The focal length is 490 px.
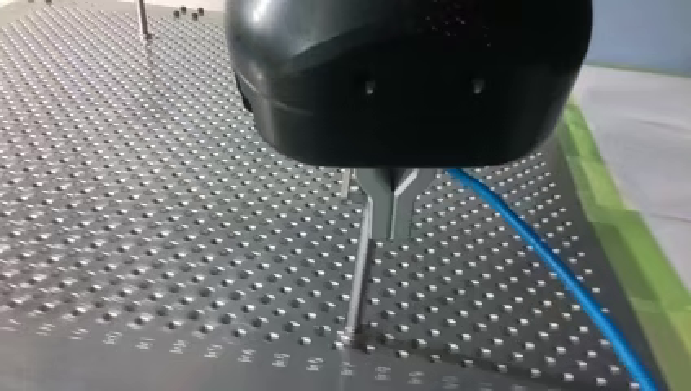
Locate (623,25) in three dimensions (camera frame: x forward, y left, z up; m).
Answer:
(0.914, -0.501, 0.342)

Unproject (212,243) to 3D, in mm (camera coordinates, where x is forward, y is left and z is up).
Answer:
(369, 103, -24)

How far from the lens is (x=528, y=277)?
14.44 inches

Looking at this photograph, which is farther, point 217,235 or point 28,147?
point 28,147

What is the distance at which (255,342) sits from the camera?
29.8 cm

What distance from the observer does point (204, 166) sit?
45.1 cm

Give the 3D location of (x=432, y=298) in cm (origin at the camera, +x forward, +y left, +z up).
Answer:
(34.1, -5.6, -6.1)

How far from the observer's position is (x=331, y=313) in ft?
1.055

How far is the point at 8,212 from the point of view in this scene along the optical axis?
14.69 inches

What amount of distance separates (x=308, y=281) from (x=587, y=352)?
187mm

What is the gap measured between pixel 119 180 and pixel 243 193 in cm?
10.5

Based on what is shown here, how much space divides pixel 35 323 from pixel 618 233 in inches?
17.15

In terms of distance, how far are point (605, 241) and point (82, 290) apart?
394mm

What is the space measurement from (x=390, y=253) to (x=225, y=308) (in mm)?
129

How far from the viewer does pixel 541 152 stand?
20.77 inches

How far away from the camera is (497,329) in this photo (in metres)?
0.323

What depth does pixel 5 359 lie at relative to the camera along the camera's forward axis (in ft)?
0.893

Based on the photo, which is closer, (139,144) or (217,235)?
(217,235)

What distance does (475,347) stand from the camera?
31.0 cm

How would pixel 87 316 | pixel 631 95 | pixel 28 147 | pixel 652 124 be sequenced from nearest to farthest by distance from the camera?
pixel 87 316, pixel 28 147, pixel 652 124, pixel 631 95

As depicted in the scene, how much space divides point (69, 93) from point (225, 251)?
32.0 centimetres

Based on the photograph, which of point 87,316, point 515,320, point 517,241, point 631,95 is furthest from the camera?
point 631,95
